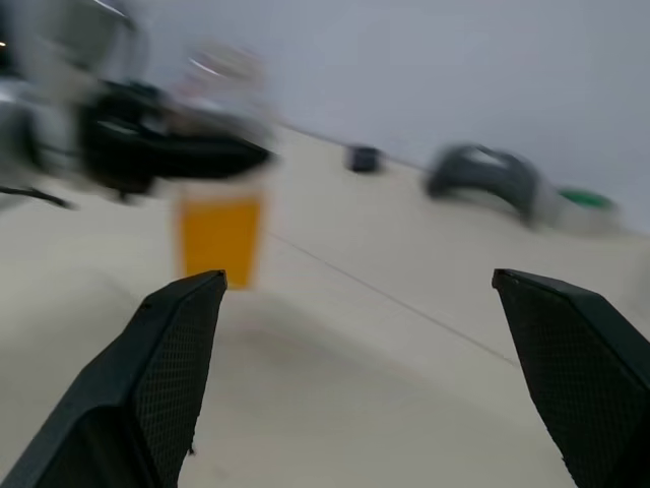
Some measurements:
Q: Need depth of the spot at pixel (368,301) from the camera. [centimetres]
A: I'd say 35.1 centimetres.
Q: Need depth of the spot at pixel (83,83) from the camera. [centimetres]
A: I'd say 20.0 centimetres.
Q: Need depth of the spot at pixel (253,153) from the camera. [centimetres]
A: I'd say 22.0 centimetres.
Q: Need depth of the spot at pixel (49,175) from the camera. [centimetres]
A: I'd say 22.3 centimetres.
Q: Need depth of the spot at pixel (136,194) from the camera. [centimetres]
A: I'd say 22.6 centimetres.
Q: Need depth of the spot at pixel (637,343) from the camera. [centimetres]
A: I'd say 6.4 centimetres.
